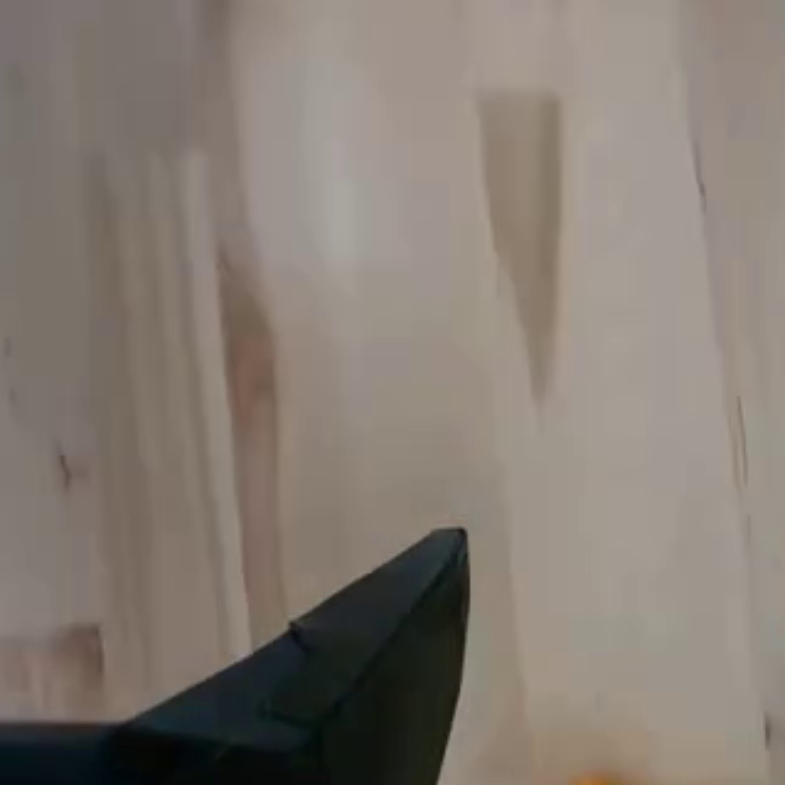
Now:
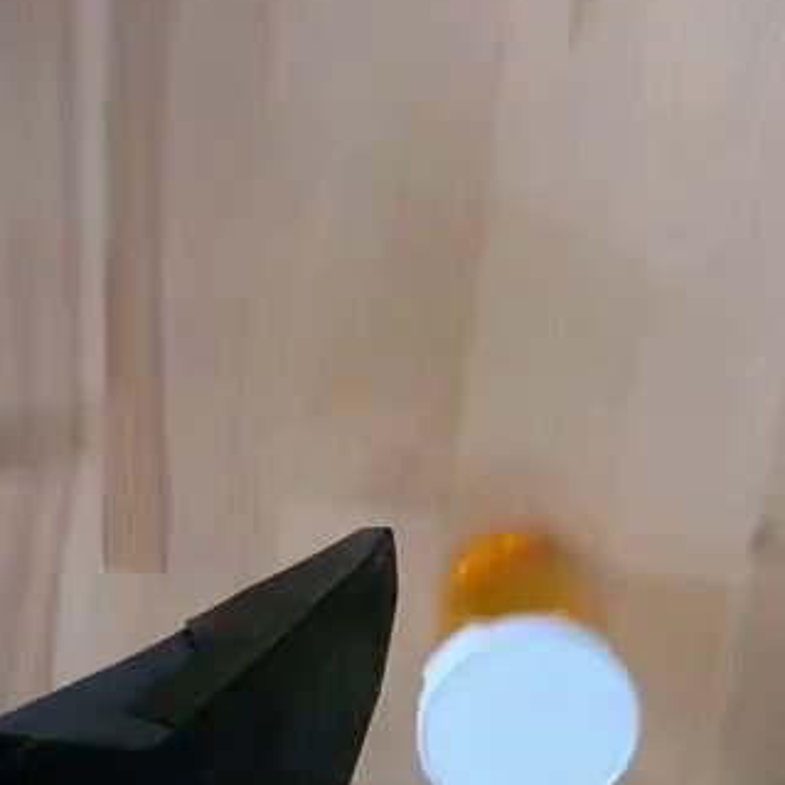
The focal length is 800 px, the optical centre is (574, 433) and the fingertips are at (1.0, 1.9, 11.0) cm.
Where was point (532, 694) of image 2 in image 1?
out of view
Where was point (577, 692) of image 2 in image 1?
out of view
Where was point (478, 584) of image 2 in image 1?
out of view
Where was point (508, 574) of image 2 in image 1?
out of view
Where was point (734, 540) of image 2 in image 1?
[751, 738]
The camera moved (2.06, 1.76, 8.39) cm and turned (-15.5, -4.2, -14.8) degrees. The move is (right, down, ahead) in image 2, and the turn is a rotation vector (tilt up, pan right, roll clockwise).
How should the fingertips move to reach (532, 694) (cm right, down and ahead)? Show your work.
Match in image 1: out of view, so can't triangulate
Estimated depth ≈ 19.9 cm
Right of the camera = (x - centre x) · depth / focal length = (532 - 574) · 19.9 / 800 = -1.0 cm
Down from the camera = (y - centre y) · depth / focal length = (694 - 433) · 19.9 / 800 = 6.5 cm
From the fingertips = (right, down, depth) - fingertips = (-1.0, 6.5, 19.9) - (1.0, 1.9, 11.0) = (-2.0, 4.6, 8.9) cm
Between the fingers? no
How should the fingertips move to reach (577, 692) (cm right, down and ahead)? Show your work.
Match in image 1: out of view, so can't triangulate
Estimated depth ≈ 20.0 cm
Right of the camera = (x - centre x) · depth / focal length = (577 - 574) · 20.0 / 800 = 0.1 cm
Down from the camera = (y - centre y) · depth / focal length = (692 - 433) · 20.0 / 800 = 6.5 cm
From the fingertips = (right, down, depth) - fingertips = (0.1, 6.5, 20.0) - (1.0, 1.9, 11.0) = (-0.9, 4.6, 9.0) cm
Between the fingers? no
